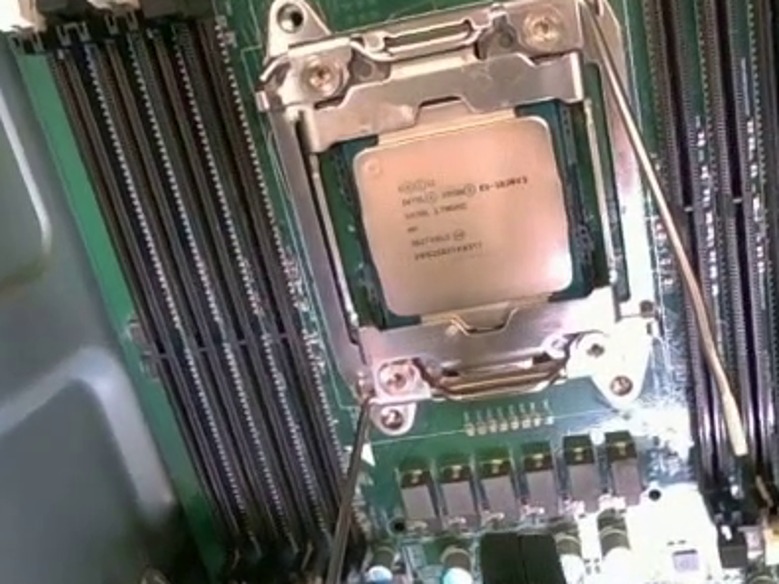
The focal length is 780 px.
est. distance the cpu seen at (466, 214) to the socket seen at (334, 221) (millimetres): 31
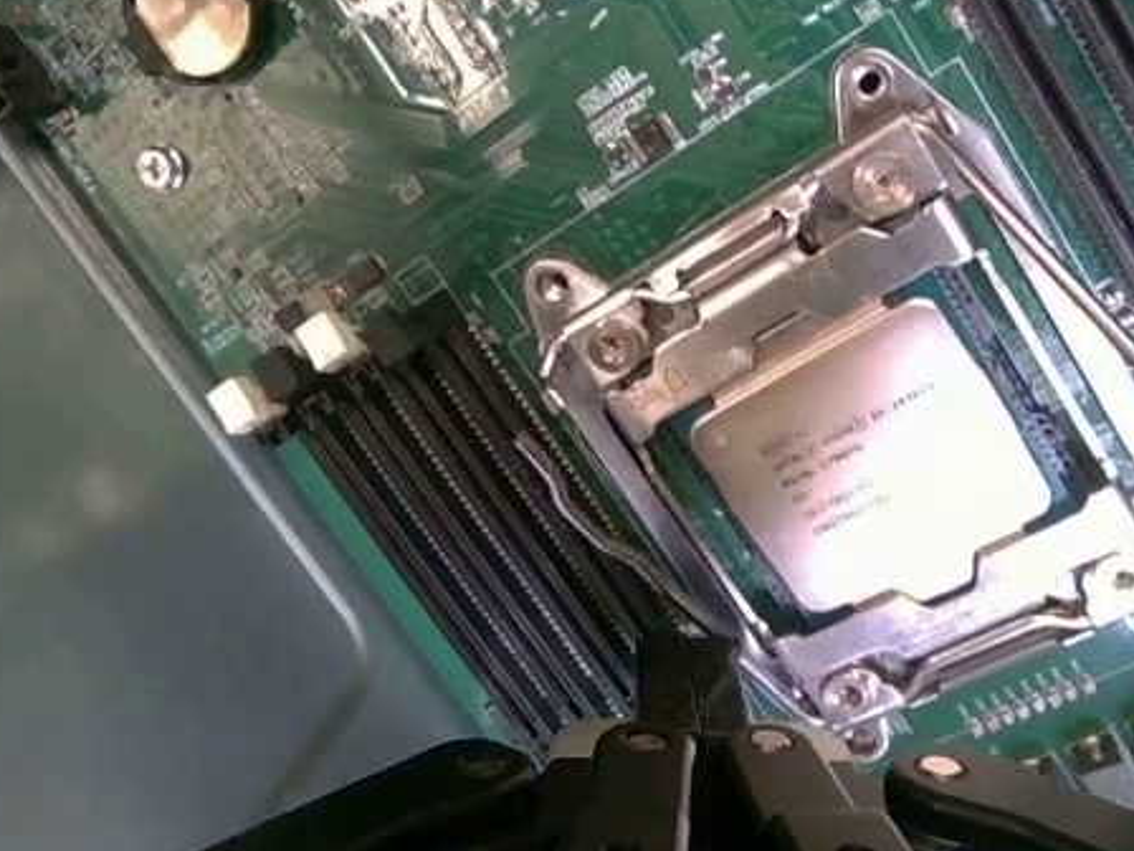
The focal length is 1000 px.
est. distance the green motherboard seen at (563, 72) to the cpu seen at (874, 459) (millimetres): 74
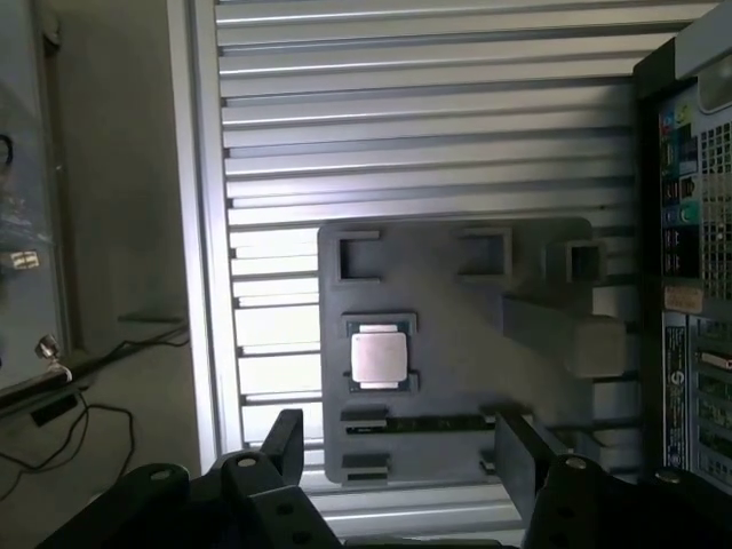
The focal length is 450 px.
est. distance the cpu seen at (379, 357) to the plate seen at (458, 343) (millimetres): 65
